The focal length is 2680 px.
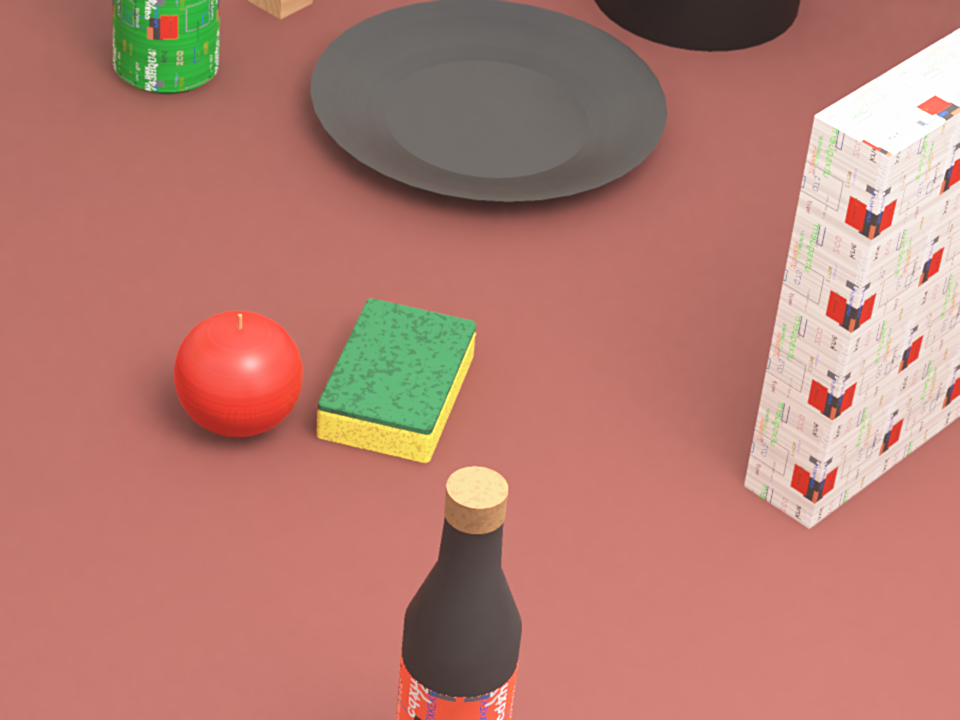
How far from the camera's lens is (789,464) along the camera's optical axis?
162.2 cm

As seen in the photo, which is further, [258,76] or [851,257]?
[258,76]

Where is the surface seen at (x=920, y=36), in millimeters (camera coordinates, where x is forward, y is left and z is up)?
(2081, -342, 251)

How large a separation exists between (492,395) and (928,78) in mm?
360

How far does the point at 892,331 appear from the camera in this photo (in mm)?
1579

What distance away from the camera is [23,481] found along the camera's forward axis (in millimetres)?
1614

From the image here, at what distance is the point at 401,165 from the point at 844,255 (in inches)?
17.75

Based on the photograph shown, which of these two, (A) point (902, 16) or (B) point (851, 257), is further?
(A) point (902, 16)

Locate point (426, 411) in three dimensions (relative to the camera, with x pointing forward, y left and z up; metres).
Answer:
(1.647, 0.033, -0.032)

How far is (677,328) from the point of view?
1777 millimetres

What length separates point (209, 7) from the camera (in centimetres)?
190.7

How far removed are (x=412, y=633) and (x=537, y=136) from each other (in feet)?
2.17

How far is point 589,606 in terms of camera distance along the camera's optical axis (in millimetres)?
1569

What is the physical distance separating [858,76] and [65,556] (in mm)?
777

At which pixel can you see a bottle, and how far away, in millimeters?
(463, 614), 1324 millimeters

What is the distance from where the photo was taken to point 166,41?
74.96 inches

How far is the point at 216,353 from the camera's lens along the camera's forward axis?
1.61 metres

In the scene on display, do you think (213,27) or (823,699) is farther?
(213,27)
